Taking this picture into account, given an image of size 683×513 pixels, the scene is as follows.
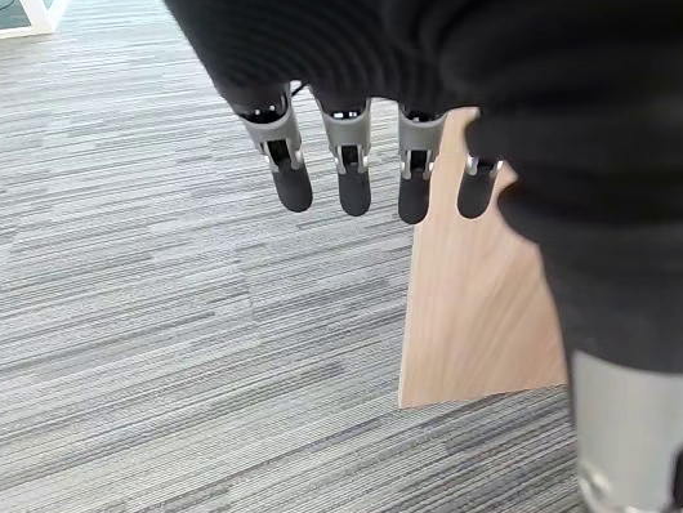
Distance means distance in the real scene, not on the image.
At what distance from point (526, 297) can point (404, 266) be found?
36.5cm

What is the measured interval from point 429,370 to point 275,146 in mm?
355

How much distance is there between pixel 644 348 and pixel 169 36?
1797 mm

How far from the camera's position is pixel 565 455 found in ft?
1.521

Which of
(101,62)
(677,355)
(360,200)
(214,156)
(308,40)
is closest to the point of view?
(677,355)

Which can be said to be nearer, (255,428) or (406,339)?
(406,339)

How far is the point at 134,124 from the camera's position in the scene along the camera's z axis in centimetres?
108.9

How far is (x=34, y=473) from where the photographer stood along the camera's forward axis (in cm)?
46.8

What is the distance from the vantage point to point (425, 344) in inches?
15.48

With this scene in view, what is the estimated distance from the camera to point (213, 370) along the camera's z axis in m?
0.568

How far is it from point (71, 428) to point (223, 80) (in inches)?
22.80

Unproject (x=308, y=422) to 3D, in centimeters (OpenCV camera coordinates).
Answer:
(-4.3, 21.5, 50.6)

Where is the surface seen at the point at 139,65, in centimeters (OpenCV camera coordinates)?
(-61.6, -58.2, 136.0)

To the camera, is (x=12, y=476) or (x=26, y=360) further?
(x=26, y=360)

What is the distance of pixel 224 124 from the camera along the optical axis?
1.092 meters

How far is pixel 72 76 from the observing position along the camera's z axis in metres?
1.294

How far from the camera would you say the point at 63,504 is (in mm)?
442

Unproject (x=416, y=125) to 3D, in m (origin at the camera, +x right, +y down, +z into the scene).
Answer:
(0.025, -0.042, 0.136)

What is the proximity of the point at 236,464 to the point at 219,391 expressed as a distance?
0.353 ft

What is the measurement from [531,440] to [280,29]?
1.801 ft

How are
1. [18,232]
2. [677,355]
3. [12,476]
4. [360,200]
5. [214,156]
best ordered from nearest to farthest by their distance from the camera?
[677,355]
[360,200]
[12,476]
[18,232]
[214,156]

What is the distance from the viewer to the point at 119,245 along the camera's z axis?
764 mm
